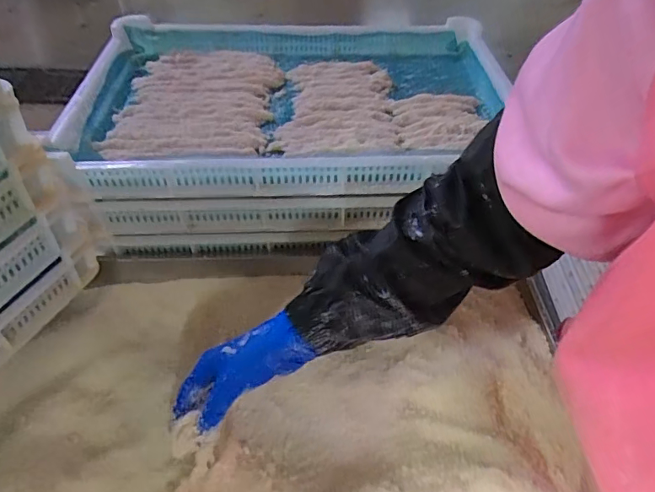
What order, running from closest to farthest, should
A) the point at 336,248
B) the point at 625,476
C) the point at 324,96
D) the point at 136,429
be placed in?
the point at 625,476 → the point at 336,248 → the point at 136,429 → the point at 324,96

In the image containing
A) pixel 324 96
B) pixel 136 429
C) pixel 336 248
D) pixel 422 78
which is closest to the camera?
pixel 336 248

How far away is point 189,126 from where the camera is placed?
63.2cm

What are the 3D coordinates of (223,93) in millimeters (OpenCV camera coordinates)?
(-149, -220, 687)

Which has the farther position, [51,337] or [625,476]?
[51,337]

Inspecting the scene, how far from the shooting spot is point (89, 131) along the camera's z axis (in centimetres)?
62.8

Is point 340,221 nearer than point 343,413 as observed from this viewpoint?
No

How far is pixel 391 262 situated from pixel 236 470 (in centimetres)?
27.9

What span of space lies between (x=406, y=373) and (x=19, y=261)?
0.44m

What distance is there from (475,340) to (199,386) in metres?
0.32

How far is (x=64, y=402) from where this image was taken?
0.55 metres

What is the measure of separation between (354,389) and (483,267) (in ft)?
0.77

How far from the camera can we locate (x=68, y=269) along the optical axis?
0.55 metres

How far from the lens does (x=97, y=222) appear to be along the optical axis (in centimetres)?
58.8

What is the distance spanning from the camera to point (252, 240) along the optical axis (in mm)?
613

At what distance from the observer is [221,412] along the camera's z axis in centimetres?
43.8

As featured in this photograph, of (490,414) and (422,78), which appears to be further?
(422,78)

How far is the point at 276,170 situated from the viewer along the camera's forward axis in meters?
0.54

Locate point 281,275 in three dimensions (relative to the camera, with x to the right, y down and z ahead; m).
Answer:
(-0.063, 0.040, 0.654)

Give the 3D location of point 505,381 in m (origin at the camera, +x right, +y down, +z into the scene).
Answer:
(0.199, 0.151, 0.528)

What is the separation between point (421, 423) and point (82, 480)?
1.184 feet

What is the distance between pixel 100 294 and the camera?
0.65 metres

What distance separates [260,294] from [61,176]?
0.27 m
